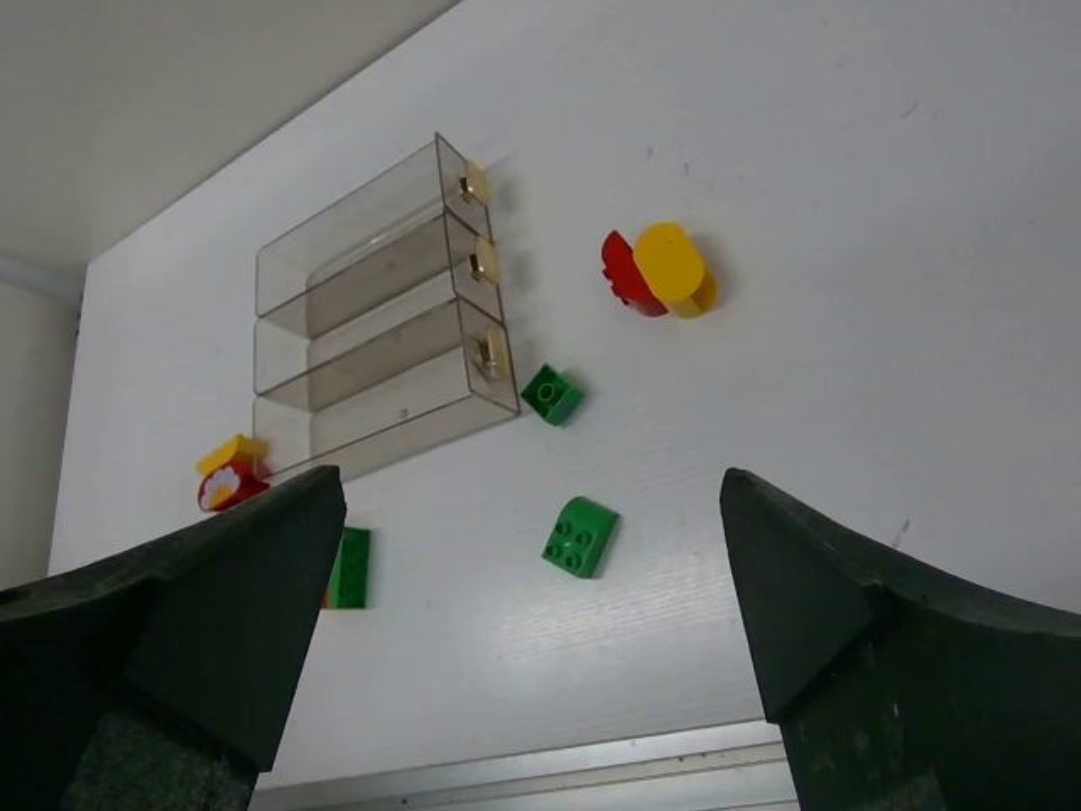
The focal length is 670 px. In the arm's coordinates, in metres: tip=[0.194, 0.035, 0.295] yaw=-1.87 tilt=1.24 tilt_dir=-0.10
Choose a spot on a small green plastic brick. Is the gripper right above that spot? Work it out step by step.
Small green plastic brick: pixel (578, 534)
Going straight down, the gripper lands at: (794, 569)
Offset right in the image ≈ -0.130 m
Offset up in the image ≈ 0.026 m
Image right, in the arm's axes = (cos(yaw), sin(yaw)) = (cos(-1.87), sin(-1.87)) = (-0.295, -0.956)
Image up, in the arm's axes = (-sin(yaw), cos(yaw)) = (0.956, -0.295)
Move = offset right × image right + offset up × image up = -0.130 × (-0.295, -0.956) + 0.026 × (0.956, -0.295) = (0.063, 0.117) m
New position = tip + move = (0.194, 0.035) + (0.063, 0.117) = (0.257, 0.152) m
Distance to move = √(0.063² + 0.117²) = 0.133 m
Lined up (within 0.02 m)? 0.133 ≥ 0.02, so no
